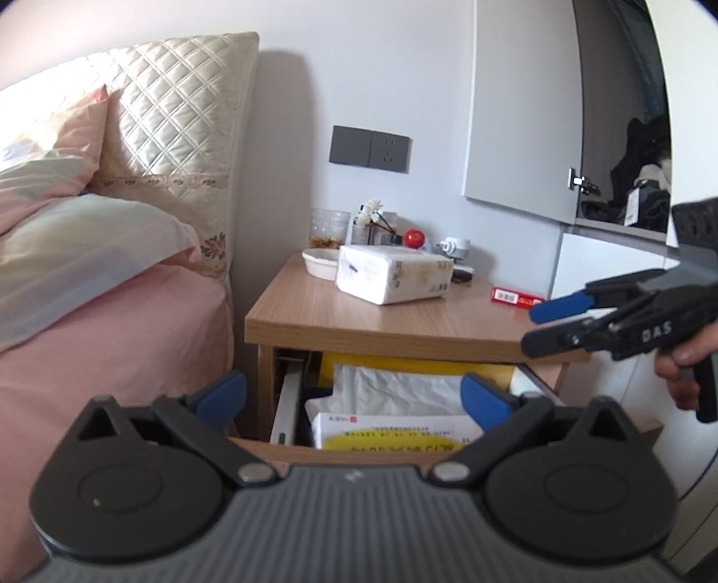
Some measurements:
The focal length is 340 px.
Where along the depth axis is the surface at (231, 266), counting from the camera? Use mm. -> Roughly 713 millimeters.
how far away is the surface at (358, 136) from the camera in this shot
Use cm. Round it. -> 68 centimeters.
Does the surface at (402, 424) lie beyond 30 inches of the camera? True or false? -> false
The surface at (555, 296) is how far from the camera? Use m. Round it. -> That's 0.81 meters.
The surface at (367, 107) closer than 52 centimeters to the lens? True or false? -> false
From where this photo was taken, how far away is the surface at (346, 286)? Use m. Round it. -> That's 0.42 meters.
